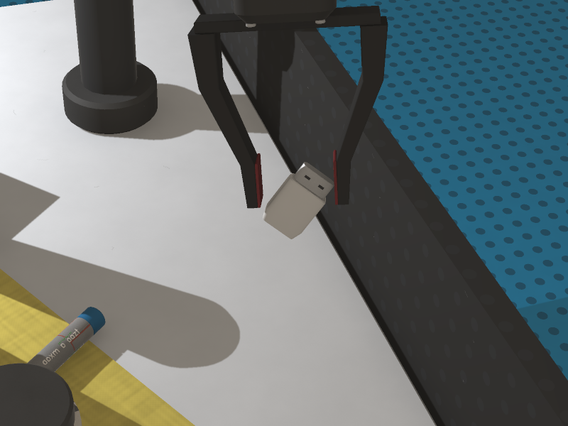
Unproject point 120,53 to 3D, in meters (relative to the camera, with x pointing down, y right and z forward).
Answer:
(-0.146, -0.150, 1.022)

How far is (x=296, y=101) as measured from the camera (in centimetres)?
99.7

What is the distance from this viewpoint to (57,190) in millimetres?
987

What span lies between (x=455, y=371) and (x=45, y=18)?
66.8cm

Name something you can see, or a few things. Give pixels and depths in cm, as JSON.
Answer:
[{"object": "plug", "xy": [297, 201], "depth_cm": 59.1}]

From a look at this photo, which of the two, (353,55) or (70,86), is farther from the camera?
(353,55)

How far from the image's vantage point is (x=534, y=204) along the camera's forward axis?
7.632 feet

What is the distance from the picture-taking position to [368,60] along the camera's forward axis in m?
0.557

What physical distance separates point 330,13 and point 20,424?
0.283 meters

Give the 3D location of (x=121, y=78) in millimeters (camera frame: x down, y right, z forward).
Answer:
(-126, -152, 1039)

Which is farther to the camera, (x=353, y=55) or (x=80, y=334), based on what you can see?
(x=353, y=55)

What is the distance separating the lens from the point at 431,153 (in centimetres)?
245.1

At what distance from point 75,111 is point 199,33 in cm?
51.2

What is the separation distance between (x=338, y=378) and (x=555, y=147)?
1.774 metres

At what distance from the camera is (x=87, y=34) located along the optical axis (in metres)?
1.007

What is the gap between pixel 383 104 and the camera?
2.595 metres

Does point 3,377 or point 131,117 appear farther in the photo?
point 131,117

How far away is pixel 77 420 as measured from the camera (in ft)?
2.119
